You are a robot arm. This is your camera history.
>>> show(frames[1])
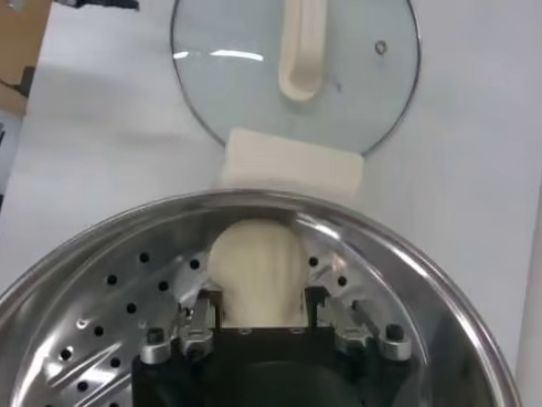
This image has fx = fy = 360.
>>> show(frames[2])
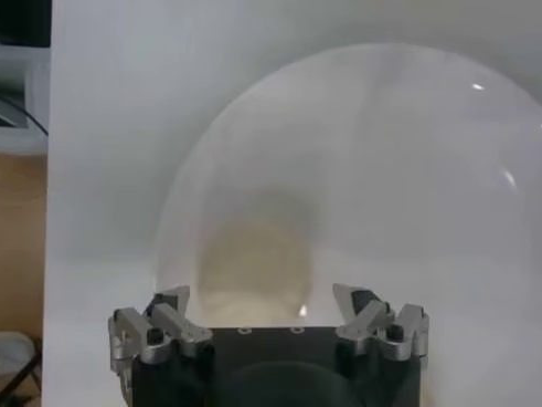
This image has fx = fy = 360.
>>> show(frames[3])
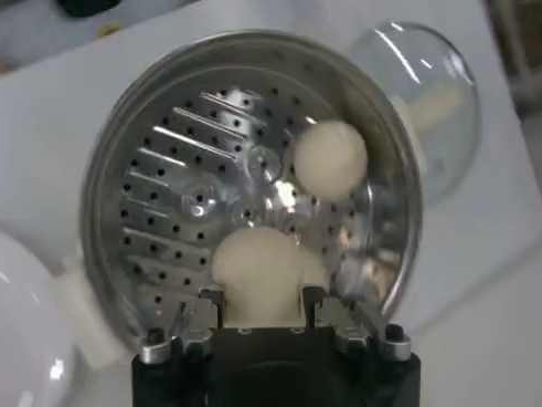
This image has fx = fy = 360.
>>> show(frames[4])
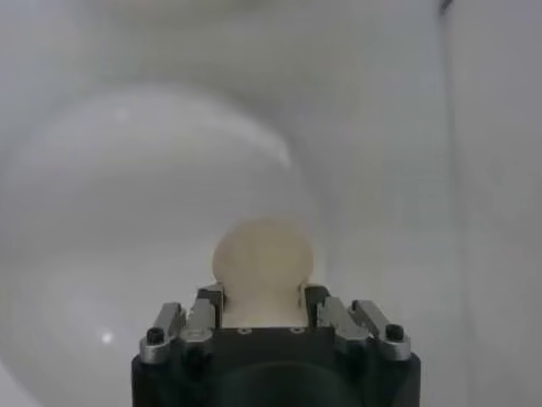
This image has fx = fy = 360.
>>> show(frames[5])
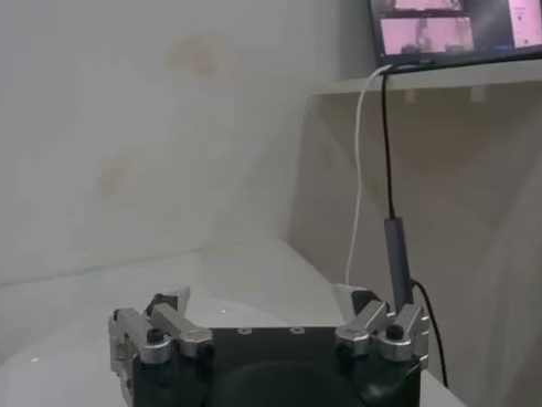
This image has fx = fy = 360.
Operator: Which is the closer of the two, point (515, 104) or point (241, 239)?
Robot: point (241, 239)
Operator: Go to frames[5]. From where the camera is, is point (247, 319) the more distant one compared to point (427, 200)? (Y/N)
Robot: N
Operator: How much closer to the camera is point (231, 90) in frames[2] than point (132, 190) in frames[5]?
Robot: 0.310 m
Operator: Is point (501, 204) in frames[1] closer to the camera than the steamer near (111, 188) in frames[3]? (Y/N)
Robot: N
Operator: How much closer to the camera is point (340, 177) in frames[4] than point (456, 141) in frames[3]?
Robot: 0.227 m
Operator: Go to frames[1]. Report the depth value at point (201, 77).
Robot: 0.397 m
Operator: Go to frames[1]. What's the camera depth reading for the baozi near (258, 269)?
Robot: 0.224 m
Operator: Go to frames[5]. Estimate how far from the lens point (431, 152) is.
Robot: 0.756 m
